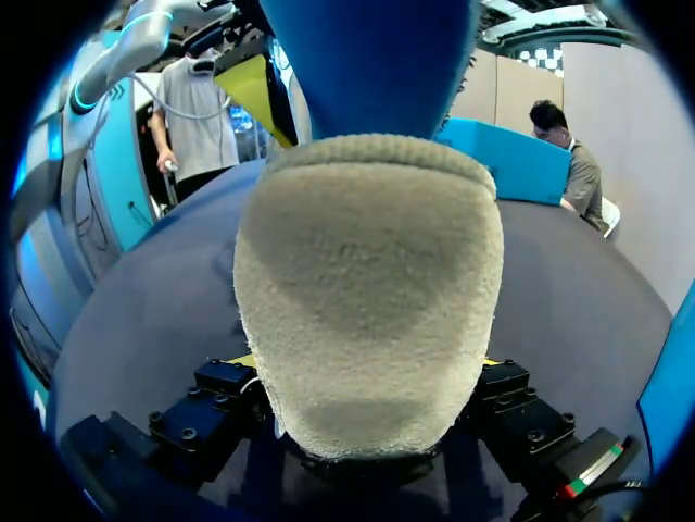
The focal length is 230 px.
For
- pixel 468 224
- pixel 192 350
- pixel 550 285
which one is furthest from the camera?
pixel 550 285

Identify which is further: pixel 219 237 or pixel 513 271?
pixel 219 237

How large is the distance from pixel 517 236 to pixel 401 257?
0.294 metres

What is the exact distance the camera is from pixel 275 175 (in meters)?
0.048

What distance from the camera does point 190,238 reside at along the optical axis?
0.268 m

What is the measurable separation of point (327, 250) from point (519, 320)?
0.568ft

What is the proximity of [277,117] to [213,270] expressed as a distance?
201 millimetres

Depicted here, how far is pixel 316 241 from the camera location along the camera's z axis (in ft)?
0.157

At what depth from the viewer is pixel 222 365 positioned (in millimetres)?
68

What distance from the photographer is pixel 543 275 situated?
0.628 ft

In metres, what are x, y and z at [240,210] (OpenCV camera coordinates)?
(-0.206, -0.096, 0.337)

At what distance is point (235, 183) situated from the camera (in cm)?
50.8

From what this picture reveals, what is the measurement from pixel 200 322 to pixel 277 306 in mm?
155

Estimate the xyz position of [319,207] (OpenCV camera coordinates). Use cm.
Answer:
(-0.9, -1.3, 4.7)

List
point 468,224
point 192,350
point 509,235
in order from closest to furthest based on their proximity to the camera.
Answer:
1. point 468,224
2. point 192,350
3. point 509,235

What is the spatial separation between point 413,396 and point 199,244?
0.317m

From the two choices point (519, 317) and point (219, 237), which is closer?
point (519, 317)

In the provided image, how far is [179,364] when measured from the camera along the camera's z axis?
0.116 m

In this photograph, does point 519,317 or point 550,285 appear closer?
point 519,317

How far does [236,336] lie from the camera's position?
5.62 inches

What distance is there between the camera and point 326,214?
0.047 m

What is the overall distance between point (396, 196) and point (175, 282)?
0.260 meters

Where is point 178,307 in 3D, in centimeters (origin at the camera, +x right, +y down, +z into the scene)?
(-17.4, 3.7, 16.2)
